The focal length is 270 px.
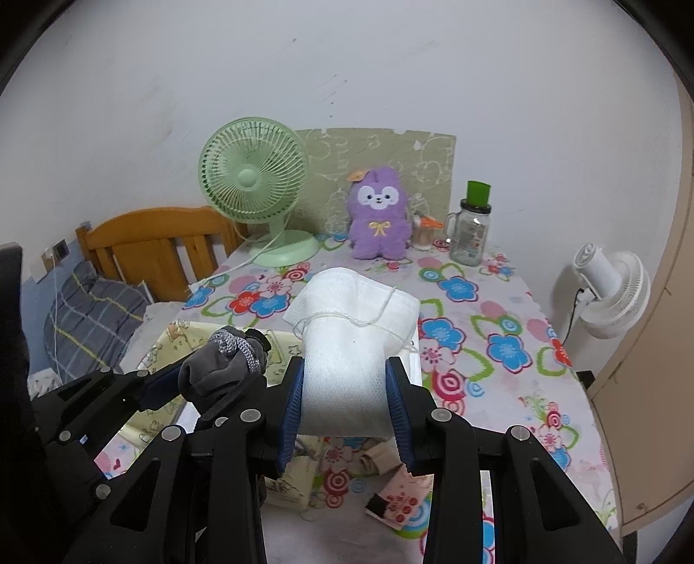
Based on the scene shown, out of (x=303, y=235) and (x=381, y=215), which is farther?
(x=303, y=235)

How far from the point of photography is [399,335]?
13.1 cm

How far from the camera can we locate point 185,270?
0.830 meters

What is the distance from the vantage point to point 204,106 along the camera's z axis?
51.3 centimetres

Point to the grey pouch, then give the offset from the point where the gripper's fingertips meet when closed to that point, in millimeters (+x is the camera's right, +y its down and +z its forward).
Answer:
[221, 369], offset (-65, 1, -5)

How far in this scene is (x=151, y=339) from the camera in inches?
19.55

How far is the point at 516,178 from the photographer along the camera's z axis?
0.548 meters

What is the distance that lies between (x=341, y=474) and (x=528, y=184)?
76.3 cm

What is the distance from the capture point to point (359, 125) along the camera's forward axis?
0.541 metres

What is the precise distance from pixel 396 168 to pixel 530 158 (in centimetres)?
37.5

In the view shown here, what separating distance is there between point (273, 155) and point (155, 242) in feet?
2.061

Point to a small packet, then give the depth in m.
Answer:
[399, 499], 0.197 m

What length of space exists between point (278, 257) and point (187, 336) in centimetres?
32.5

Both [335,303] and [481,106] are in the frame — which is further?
[481,106]

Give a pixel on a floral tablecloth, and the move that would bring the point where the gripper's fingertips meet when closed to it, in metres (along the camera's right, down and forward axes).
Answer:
[499,347], offset (0.238, 0.041, 0.230)

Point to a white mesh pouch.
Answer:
(347,343)

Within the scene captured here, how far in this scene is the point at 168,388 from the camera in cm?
11.9

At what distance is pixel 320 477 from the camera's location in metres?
0.228

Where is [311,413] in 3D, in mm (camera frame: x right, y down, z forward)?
(-15, 50, 108)

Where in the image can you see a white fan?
(612,291)

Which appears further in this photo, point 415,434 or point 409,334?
point 409,334

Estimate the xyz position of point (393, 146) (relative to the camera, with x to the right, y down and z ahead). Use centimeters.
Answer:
(11.6, -36.2, 56.2)
